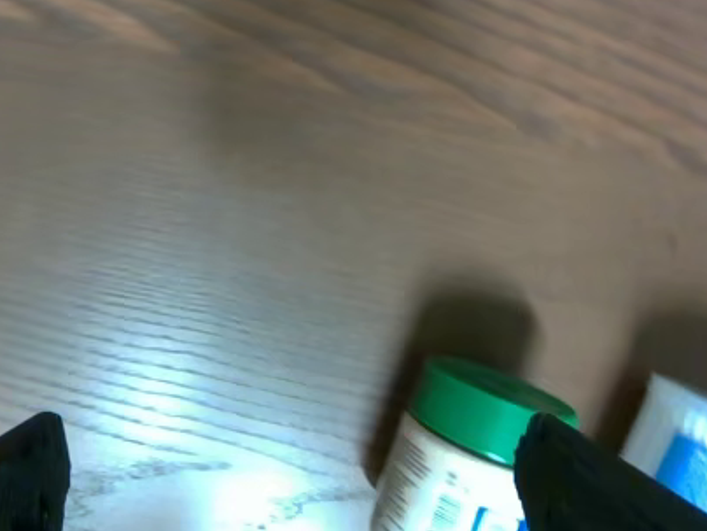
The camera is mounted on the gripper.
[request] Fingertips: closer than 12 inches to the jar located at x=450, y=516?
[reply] Yep.
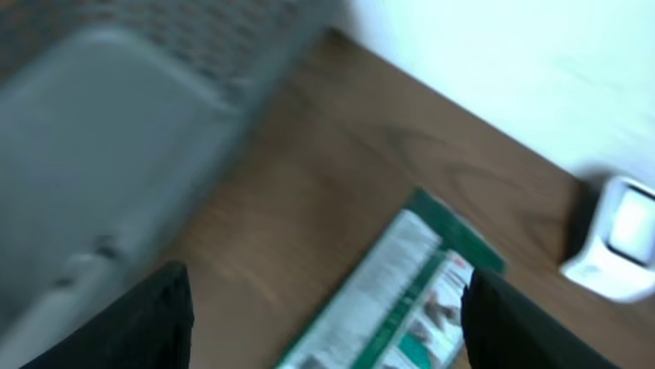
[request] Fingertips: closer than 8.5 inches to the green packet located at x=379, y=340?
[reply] Nope.
